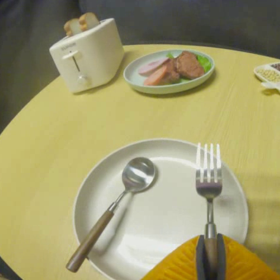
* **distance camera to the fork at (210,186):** 145 mm
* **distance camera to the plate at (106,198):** 258 mm
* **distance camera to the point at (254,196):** 210 mm
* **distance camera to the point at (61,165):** 341 mm
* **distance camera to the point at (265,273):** 59 mm
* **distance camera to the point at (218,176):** 148 mm
